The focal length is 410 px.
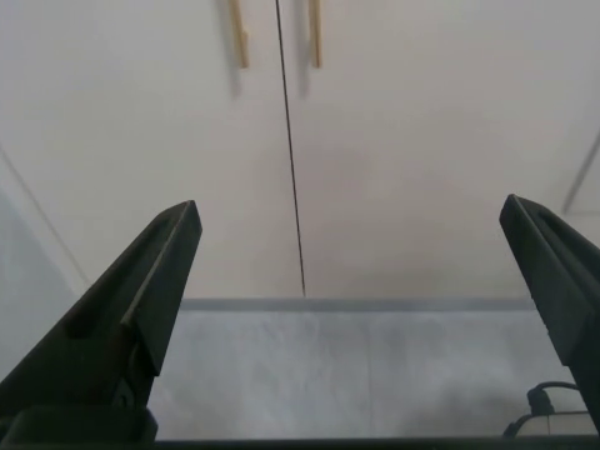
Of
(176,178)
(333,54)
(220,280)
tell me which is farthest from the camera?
(220,280)

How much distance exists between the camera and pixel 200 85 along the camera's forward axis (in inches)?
20.11

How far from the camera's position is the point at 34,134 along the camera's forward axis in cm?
57.0

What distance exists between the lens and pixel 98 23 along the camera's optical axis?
46.3 centimetres

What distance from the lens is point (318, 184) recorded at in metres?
0.61

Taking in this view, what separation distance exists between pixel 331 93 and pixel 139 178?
1.029 ft

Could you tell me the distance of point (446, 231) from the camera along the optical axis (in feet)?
2.20

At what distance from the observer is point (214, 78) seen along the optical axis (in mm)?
502

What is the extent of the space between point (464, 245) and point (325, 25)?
0.44 m

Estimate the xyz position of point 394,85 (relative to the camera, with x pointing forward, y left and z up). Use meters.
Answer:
(0.497, -0.116, 0.172)

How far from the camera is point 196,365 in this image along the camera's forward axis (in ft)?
2.85

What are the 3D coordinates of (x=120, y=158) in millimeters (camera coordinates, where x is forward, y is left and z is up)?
(593, 255, 95)

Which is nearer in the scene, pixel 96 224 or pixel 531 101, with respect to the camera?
pixel 531 101

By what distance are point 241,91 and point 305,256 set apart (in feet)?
1.07

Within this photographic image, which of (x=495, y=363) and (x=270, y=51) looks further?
(x=495, y=363)

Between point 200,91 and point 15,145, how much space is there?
0.28m

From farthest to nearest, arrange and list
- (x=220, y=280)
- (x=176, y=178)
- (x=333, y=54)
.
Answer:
(x=220, y=280), (x=176, y=178), (x=333, y=54)

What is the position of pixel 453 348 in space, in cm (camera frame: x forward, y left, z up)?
(84.4, -32.5, -26.2)

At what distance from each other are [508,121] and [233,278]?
53.4cm

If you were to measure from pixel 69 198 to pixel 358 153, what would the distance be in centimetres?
45.1

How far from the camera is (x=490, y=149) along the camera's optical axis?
1.815 feet

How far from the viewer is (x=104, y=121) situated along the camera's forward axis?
55.3cm

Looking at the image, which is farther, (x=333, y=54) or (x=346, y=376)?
(x=346, y=376)
